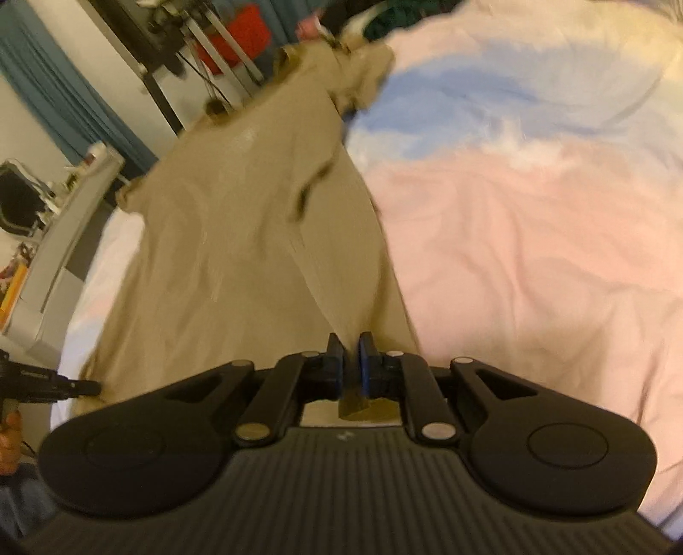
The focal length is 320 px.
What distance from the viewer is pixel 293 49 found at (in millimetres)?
497

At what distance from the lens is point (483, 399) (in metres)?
0.07

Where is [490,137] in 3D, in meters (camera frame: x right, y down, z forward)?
(0.142, -0.130, 0.274)

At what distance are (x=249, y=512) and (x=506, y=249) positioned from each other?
0.22 metres

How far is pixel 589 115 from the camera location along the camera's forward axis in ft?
0.80

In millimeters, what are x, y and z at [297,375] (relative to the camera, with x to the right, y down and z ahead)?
(-14, 30, 85)

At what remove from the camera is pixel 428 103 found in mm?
340

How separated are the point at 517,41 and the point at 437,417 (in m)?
0.52

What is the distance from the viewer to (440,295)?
0.713 ft

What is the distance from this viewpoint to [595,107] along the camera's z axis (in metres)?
0.24

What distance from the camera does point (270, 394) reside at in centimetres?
7.4

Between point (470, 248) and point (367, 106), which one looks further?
point (367, 106)

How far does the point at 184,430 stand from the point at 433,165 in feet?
0.94

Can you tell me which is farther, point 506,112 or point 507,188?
point 506,112

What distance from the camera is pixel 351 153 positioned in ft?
1.14

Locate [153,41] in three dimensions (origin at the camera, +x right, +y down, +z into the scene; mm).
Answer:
(-1115, -1309, 1215)

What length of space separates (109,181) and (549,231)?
6.615 feet

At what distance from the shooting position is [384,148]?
1.066 feet

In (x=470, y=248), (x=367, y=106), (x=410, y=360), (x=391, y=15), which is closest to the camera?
(x=410, y=360)

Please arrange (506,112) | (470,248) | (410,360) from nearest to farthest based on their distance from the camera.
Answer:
1. (410,360)
2. (470,248)
3. (506,112)

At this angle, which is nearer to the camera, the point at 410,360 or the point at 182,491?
the point at 182,491

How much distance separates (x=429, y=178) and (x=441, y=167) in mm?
17

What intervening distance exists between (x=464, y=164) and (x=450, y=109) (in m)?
0.10
